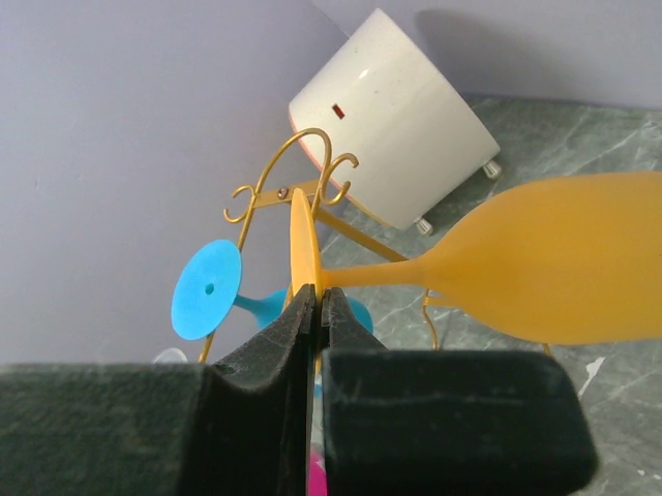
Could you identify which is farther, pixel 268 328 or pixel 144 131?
pixel 144 131

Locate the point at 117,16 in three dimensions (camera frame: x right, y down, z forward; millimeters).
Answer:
(-298, -309, 541)

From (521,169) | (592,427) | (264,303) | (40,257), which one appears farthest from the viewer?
(40,257)

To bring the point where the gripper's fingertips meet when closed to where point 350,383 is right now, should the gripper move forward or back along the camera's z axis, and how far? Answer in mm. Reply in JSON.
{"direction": "back", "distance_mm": 117}

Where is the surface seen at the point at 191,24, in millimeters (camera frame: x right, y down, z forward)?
(-214, -322, 588)

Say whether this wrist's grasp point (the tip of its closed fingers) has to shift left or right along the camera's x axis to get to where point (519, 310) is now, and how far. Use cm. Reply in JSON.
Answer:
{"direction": "right", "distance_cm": 7.7}

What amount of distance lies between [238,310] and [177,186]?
270mm

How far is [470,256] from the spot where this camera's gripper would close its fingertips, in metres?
0.063

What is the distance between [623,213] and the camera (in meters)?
0.164

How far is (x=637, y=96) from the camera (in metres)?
0.457

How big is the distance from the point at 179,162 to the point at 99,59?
0.172 m

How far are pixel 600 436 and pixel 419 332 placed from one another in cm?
23.7

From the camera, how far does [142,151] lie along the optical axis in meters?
0.612

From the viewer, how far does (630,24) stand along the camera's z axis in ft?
1.215

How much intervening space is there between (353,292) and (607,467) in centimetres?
40.8

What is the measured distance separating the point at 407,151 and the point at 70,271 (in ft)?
1.748

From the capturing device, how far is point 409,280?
0.175m

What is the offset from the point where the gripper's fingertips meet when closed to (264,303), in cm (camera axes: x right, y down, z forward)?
(-6.1, 3.3, 19.8)

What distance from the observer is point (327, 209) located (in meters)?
0.825

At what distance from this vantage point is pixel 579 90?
0.506 metres

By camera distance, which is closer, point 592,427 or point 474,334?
point 592,427

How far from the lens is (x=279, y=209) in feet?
2.502

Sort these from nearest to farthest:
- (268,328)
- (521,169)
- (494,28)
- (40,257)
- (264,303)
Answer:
(268,328) → (264,303) → (494,28) → (521,169) → (40,257)

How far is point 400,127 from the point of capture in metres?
0.454

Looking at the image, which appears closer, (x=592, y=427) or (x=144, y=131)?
(x=592, y=427)

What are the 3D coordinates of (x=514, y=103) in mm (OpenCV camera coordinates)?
(261, -210, 599)

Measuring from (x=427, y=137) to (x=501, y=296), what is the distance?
1.085 ft
